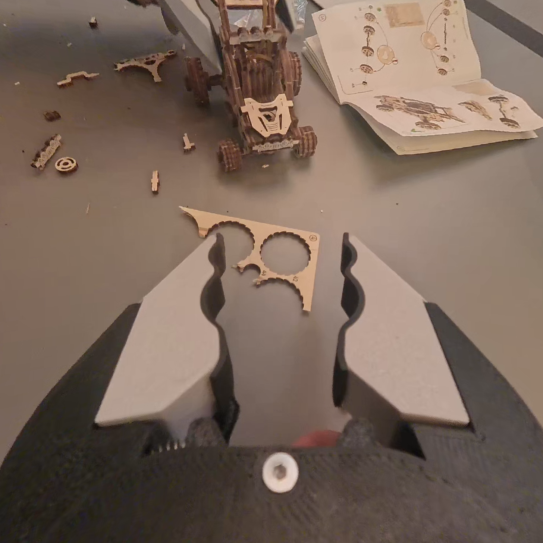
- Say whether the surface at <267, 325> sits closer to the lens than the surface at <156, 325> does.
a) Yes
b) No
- b
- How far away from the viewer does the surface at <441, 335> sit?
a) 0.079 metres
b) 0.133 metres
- a
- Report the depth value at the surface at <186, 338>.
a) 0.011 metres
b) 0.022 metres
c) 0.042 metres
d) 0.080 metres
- d
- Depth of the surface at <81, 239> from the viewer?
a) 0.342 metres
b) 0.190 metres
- b
